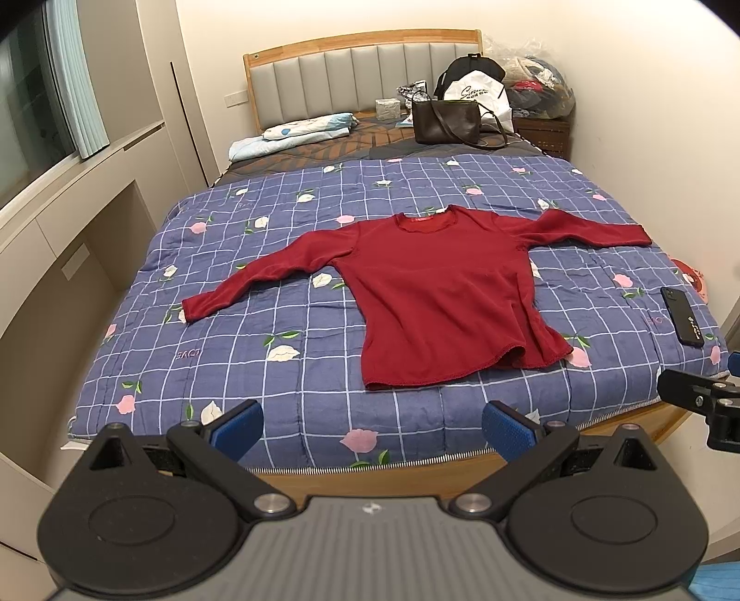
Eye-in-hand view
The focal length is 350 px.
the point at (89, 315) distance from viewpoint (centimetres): 149
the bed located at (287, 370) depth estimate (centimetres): 55
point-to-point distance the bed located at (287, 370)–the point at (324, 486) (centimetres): 20
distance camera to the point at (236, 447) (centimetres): 11
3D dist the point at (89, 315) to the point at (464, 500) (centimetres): 219
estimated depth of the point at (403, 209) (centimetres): 88
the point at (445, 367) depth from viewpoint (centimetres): 51
